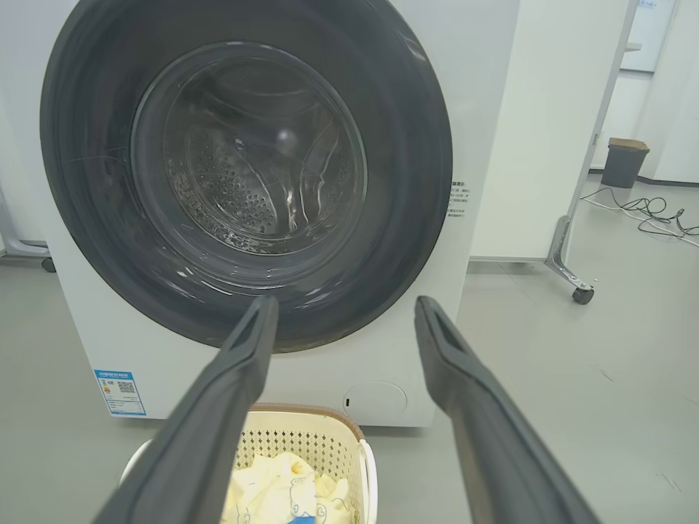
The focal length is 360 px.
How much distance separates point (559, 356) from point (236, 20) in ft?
3.173

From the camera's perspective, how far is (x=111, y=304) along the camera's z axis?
51.6cm

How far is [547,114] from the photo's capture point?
3.420 feet

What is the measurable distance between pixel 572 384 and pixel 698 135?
125.73 inches

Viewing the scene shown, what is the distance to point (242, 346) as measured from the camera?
91 mm

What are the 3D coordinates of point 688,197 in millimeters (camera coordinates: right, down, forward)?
(2399, -456, 2474)

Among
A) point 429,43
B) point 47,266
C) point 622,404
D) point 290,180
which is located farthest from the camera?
point 47,266

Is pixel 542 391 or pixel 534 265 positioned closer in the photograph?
pixel 542 391

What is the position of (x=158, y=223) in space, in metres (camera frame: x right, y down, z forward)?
(-0.256, -0.050, 0.472)

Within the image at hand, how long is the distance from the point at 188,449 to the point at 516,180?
4.046 ft

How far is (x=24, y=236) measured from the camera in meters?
1.181

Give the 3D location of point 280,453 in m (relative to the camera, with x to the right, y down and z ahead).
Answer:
(-0.106, 0.298, 0.556)

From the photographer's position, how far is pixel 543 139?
3.530 feet

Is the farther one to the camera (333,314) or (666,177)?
(666,177)

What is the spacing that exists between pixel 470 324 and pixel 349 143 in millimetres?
734

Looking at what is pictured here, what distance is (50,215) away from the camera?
454 millimetres

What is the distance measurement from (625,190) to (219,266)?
3.184m

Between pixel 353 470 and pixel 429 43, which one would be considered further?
pixel 353 470

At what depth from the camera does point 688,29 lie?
2.492m

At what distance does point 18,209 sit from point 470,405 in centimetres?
156.3

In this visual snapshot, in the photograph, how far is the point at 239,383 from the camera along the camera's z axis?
0.083 meters

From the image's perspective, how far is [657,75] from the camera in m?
2.791

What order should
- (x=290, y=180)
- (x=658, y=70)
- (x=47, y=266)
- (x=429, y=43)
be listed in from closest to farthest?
(x=429, y=43), (x=290, y=180), (x=47, y=266), (x=658, y=70)
